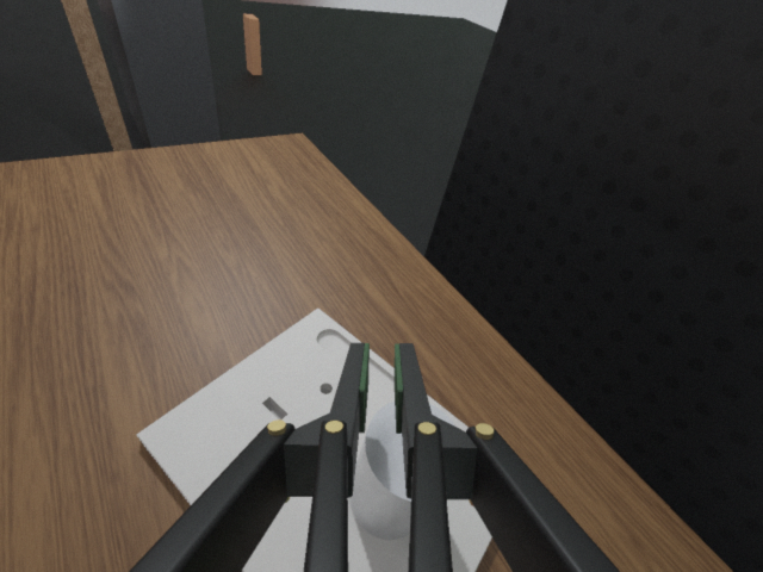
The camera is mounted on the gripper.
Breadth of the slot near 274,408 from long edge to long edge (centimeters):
0.6 centimetres
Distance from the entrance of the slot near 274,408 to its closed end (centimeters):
0.7 centimetres
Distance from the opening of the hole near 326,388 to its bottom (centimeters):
0.8 centimetres
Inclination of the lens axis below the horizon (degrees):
44°
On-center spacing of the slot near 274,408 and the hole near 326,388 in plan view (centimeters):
3.4 centimetres
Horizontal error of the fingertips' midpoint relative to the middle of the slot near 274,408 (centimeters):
5.5 centimetres
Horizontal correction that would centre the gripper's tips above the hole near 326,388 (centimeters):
4.4 centimetres
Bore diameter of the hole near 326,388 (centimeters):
0.8 centimetres
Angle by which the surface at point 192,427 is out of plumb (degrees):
90°
